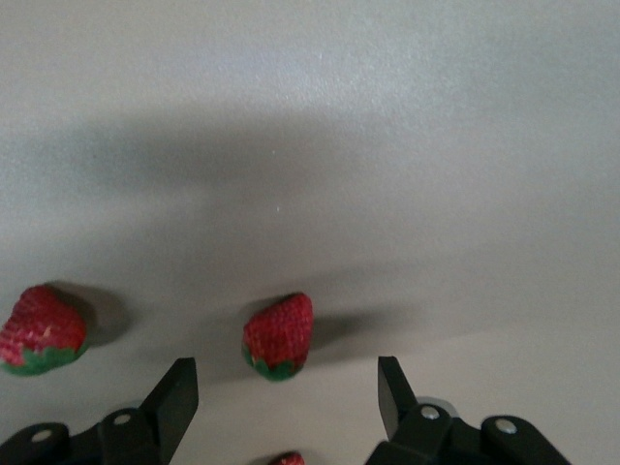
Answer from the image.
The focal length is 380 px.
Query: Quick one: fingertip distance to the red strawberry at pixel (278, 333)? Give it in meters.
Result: 0.016
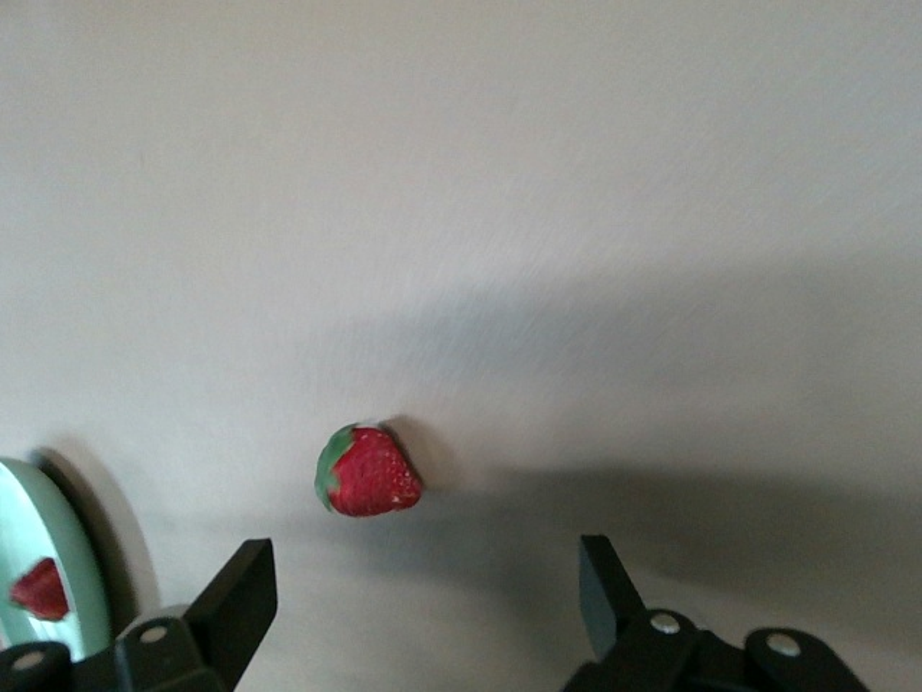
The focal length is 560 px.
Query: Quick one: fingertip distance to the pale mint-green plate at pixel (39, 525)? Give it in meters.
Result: 0.362
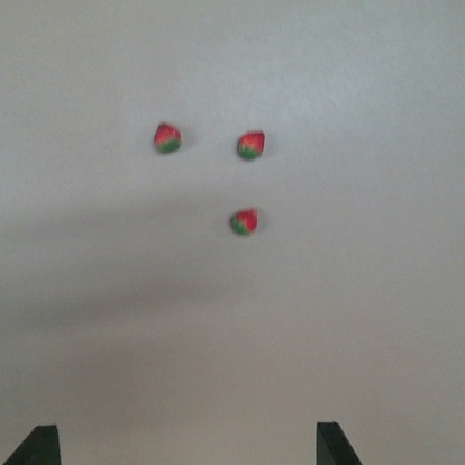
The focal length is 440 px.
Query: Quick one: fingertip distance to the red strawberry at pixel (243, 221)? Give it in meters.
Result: 0.412
